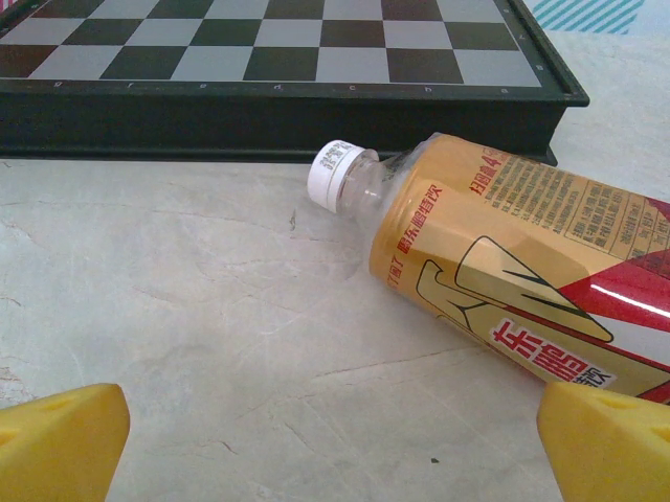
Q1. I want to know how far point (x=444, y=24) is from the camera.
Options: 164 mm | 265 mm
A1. 265 mm

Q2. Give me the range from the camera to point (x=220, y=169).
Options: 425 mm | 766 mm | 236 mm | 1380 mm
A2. 236 mm

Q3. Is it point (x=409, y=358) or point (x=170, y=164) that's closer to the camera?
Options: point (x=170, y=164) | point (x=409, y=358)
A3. point (x=409, y=358)

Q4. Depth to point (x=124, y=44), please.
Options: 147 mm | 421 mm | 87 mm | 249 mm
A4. 249 mm

